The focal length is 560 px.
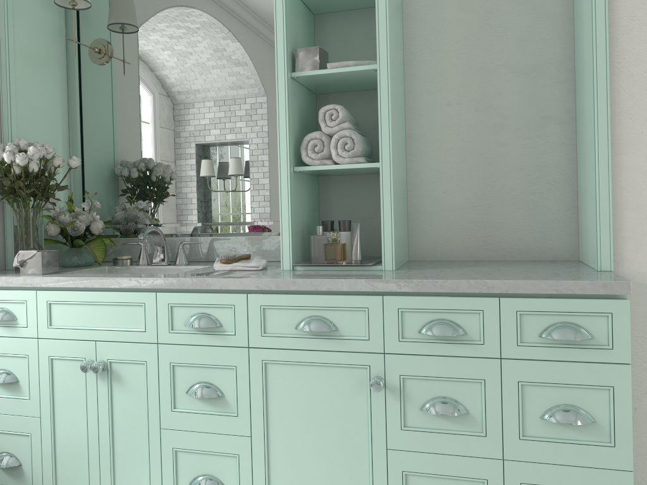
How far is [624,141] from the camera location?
208cm

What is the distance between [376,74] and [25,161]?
164 cm

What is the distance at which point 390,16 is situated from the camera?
234cm

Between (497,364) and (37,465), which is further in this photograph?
(37,465)

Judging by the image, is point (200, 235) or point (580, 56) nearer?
point (580, 56)

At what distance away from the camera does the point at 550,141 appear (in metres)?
2.55

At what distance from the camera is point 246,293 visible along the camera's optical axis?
87.8 inches

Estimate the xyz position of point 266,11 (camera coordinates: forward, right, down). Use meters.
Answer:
(2.91, -0.30, -1.08)

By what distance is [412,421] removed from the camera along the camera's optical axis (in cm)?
202

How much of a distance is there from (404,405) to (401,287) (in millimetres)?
431

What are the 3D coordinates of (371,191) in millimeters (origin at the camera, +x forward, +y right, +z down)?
(2777, 237, -139)

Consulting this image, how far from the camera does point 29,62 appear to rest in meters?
2.97

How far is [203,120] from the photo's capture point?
302 centimetres

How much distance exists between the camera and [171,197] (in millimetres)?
3079

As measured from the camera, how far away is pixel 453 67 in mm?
2656

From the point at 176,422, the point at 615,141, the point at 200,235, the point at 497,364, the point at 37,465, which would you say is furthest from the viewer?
the point at 200,235

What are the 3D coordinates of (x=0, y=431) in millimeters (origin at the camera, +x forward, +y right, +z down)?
(2531, -1458, 959)

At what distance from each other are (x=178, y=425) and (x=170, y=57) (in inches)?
75.2

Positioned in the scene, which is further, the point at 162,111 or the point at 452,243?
the point at 162,111

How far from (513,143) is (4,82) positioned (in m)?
2.53

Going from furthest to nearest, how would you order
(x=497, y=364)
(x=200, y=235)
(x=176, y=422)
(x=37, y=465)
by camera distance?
(x=200, y=235) > (x=37, y=465) > (x=176, y=422) > (x=497, y=364)

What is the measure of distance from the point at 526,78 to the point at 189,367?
1954 millimetres

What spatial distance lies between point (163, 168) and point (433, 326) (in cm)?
181
